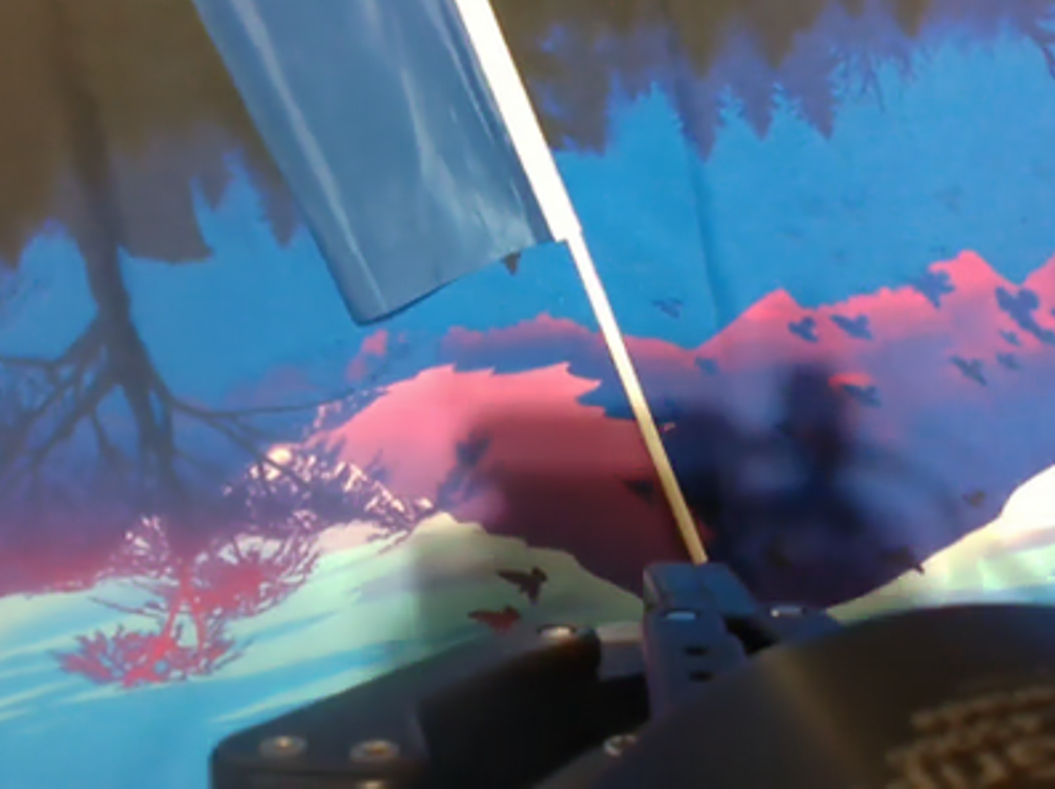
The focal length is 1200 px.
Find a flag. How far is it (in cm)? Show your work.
Location: (328, 9)
Opposite edges: (271, 153), (477, 59)
Apparent size = √((477 − 271)² + (153 − 59)²) = 226 px
Physical size ≈ 8.7 cm
Distance from the camera = focal length × physical size ÷ apparent size = 1200 × 8.7 ÷ 226 = 46.2 cm
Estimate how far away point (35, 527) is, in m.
0.477
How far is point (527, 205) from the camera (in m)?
0.470
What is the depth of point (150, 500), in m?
0.477
